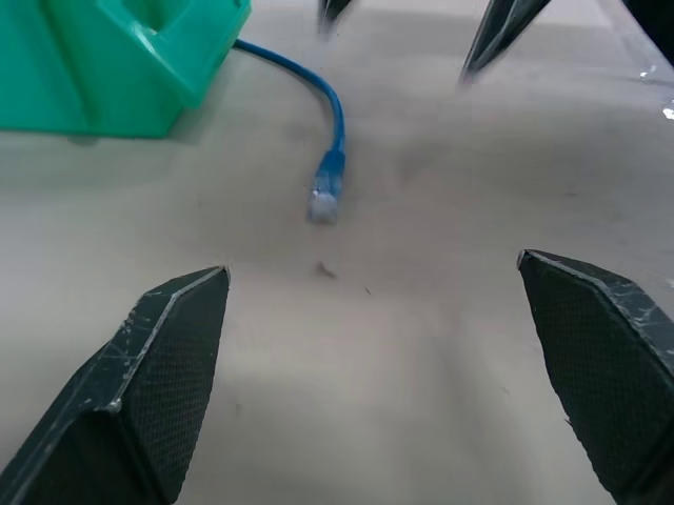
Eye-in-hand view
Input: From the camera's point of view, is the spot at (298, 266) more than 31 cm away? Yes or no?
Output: no
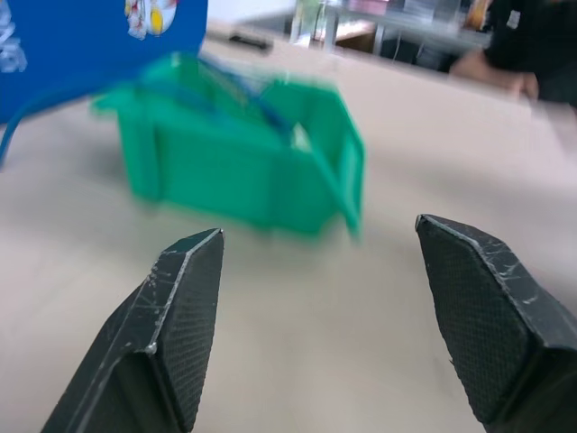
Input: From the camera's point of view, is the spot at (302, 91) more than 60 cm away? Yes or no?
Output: no
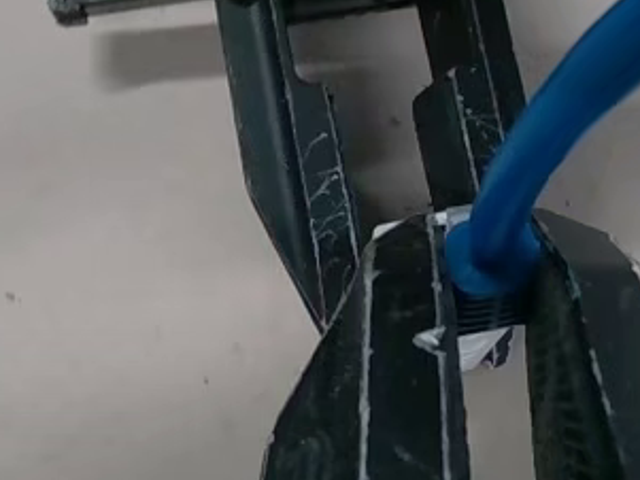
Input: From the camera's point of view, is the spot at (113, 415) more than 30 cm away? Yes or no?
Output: no
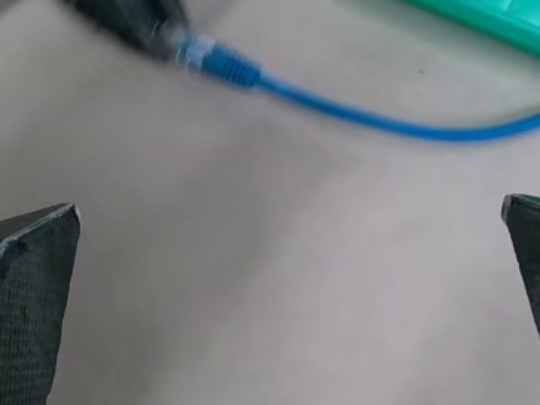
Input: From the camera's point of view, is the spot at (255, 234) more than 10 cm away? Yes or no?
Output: yes
